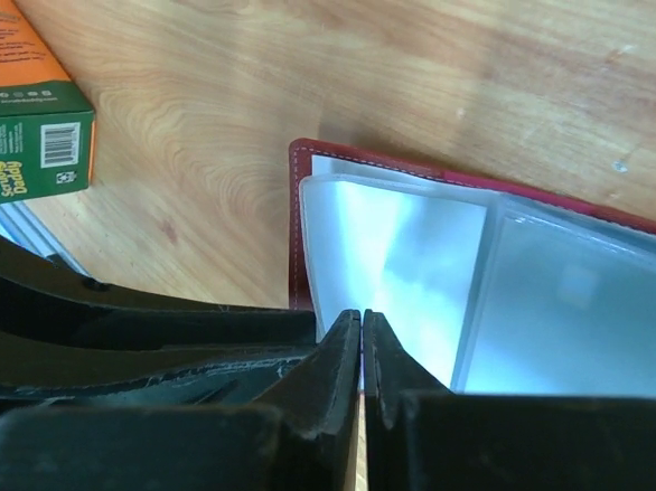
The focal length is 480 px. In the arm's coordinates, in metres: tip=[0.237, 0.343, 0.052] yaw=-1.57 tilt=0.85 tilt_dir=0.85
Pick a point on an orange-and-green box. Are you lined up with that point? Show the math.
Orange-and-green box: at (8, 109)
Going straight down, the gripper lands at: (395, 296)
Offset right in the image: about -0.251 m
Offset up in the image: about 0.059 m
Image right, in the arm's axes = (cos(yaw), sin(yaw)) = (cos(-1.57), sin(-1.57)) = (0.001, -1.000)
Image up, in the arm's axes = (-sin(yaw), cos(yaw)) = (1.000, 0.001)
Move = offset right * image right + offset up * image up = -0.251 * (0.001, -1.000) + 0.059 * (1.000, 0.001) = (0.059, 0.251) m
Target = tip + move = (0.237, 0.343) + (0.059, 0.251) = (0.296, 0.594) m
Distance to move = sqrt(0.059^2 + 0.251^2) = 0.258 m
Lined up (within 0.02 m)? 0.258 >= 0.02, so no
